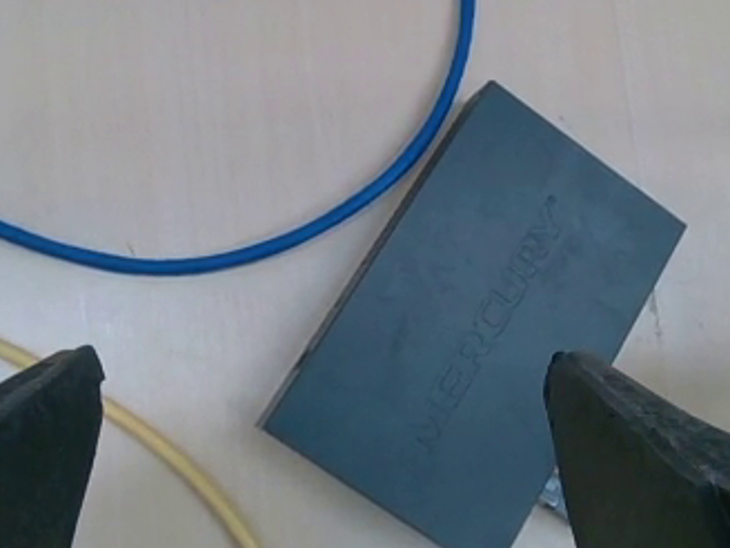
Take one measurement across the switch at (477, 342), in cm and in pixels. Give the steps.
Real size: about 15.5 cm
Edge pixels: (373, 502), (598, 159)
Size in pixels = sqrt((598 - 373)^2 + (502 - 159)^2) = 410 px
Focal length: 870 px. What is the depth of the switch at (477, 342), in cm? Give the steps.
Depth = focal length * real size / size in pixels = 870 * 15.5 / 410 = 32.9 cm
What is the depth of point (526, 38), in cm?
36.9
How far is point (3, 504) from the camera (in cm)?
11.2
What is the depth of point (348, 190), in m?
0.342
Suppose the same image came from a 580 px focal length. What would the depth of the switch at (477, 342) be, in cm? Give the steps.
Depth = focal length * real size / size in pixels = 580 * 15.5 / 410 = 21.9 cm
